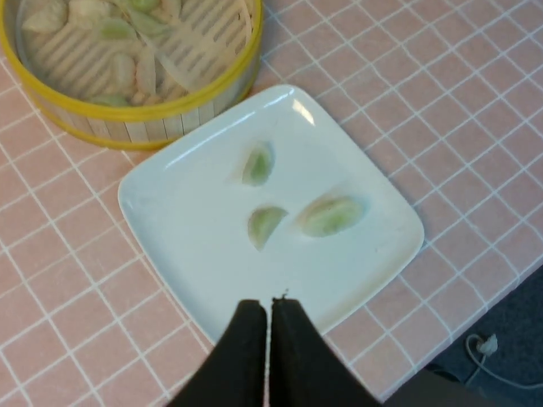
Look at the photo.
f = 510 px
Kindly provide the distance between the spot at pixel <465, 131> and the spot at pixel <164, 68>. Measure in centimetres. Leave out the unit.
Answer:
33.1
How far is the spot at pixel <147, 145> from me, looking through this camera? Measure in centimetres. Leave out the unit.
Answer:
51.0
Would you say the spot at pixel <382, 304> lies more than 86 centimeters from where the camera is? Reply YES or NO.
Answer:
NO
How far off is the spot at pixel <164, 68> from whoever took this picture? Measure in centimetres. Leave out the unit.
Answer:
52.0
Is the spot at pixel <466, 247> out past 92 centimeters from the camera? Reply YES or NO.
Answer:
NO
How far from the camera would you say the spot at pixel <489, 290> is? Measure in centimetres. Leave out the unit.
Answer:
50.3
